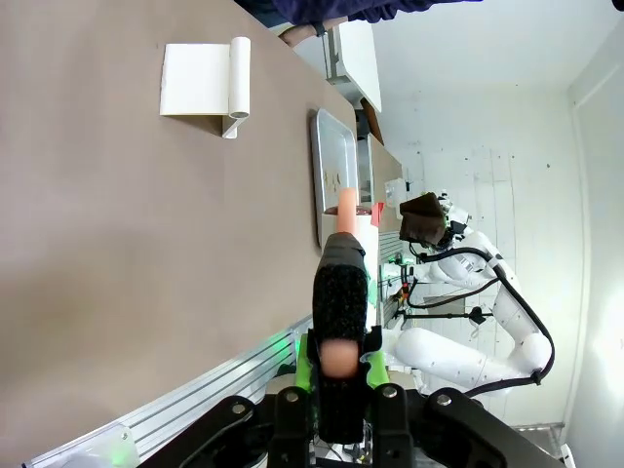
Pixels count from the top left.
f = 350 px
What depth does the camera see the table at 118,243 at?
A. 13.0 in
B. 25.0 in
A.
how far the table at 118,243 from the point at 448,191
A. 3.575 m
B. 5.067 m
A.
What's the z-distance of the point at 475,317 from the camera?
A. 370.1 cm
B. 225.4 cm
B.
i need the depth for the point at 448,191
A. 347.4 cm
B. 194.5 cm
A.
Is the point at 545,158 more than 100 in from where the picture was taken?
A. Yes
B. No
A.
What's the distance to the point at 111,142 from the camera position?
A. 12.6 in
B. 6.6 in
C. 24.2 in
A.
